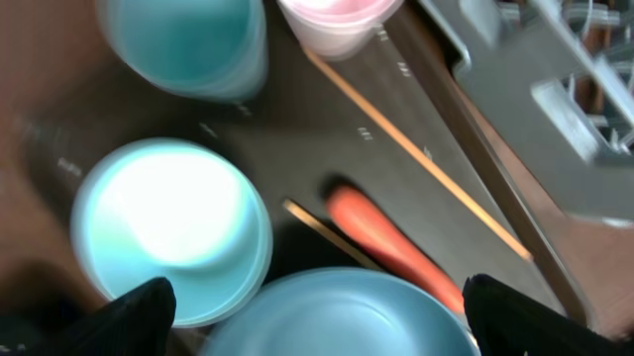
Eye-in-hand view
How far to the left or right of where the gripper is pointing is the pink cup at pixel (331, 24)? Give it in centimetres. 0.7 centimeters right
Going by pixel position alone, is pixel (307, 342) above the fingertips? No
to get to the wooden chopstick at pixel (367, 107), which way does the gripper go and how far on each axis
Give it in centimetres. 3.7 centimeters right / 1.2 centimeters up / 17.7 centimeters forward
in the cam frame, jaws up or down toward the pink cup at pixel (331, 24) Up
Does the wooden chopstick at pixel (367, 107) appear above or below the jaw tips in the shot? Above
